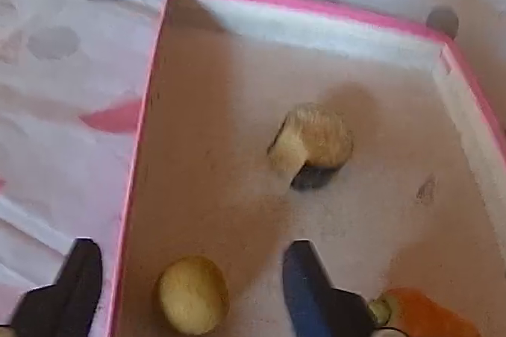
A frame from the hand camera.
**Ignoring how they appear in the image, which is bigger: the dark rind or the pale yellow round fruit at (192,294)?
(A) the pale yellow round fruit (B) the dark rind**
B

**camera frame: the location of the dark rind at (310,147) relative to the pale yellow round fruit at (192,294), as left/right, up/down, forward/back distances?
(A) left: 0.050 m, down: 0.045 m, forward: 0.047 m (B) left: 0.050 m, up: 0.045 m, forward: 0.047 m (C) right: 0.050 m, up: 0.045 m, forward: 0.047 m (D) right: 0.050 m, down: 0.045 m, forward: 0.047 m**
C

